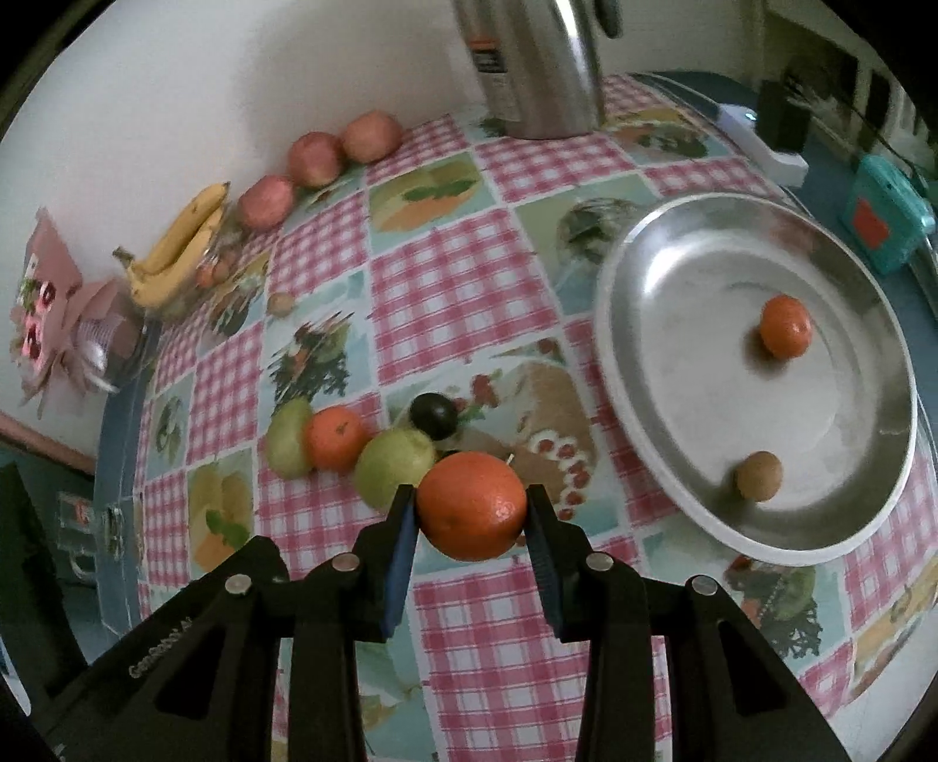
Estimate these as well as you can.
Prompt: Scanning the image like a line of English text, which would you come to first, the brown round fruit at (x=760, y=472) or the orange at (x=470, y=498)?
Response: the orange

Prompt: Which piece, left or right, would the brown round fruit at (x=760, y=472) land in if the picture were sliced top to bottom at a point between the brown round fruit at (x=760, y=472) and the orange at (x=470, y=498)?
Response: right

